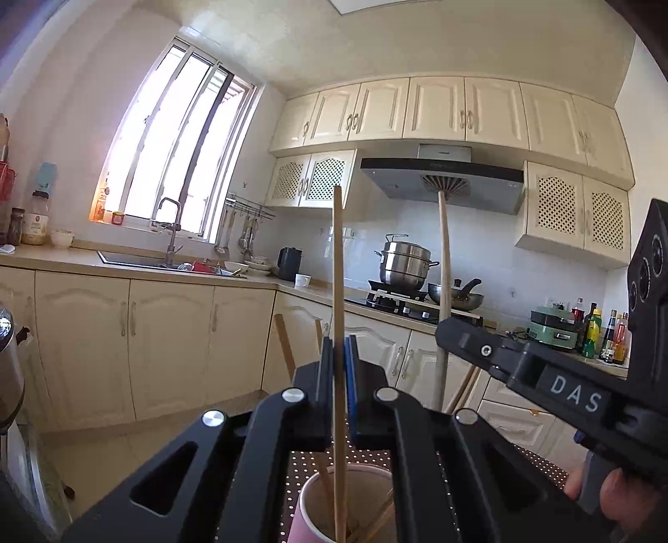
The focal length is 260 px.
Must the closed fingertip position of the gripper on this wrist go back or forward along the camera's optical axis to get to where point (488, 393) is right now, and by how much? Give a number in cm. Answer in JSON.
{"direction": "forward", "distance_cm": 75.3}

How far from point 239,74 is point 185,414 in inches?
96.38

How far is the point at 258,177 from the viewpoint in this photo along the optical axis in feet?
6.375

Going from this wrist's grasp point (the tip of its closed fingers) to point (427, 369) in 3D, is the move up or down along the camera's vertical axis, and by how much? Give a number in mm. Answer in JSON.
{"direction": "down", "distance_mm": 360}

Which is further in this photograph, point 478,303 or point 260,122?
point 260,122

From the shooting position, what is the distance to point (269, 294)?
146.0cm

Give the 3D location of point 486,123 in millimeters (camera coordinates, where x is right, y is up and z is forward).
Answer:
(840, 869, 1054)

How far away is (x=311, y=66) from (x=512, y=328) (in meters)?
2.293

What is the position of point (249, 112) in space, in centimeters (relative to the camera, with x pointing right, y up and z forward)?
(-71.8, 139.1, 172.3)

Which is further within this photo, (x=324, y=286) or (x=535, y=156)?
(x=324, y=286)

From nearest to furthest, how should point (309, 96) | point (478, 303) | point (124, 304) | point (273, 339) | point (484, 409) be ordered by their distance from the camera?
point (124, 304) → point (484, 409) → point (478, 303) → point (273, 339) → point (309, 96)

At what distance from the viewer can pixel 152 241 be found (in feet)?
4.246

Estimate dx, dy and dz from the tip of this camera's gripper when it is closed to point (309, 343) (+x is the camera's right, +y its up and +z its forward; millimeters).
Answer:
(-144, -313, 1232)

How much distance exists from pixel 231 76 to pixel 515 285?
262.9 cm

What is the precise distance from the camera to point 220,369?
1.221m

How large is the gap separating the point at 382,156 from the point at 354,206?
0.404 metres

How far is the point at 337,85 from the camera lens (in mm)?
1609

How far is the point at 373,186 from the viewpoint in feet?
6.214

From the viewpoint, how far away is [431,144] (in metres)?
1.275

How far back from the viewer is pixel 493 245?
55.44 inches

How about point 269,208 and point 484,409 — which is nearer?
point 484,409

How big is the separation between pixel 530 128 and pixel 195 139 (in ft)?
7.202

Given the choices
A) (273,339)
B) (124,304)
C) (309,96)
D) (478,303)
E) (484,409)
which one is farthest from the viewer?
(309,96)

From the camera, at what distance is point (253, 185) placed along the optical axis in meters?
1.925

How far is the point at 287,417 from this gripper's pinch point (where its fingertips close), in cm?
6.5

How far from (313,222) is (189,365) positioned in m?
1.526

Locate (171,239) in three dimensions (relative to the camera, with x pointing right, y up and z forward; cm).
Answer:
(-99.1, 24.1, 130.8)
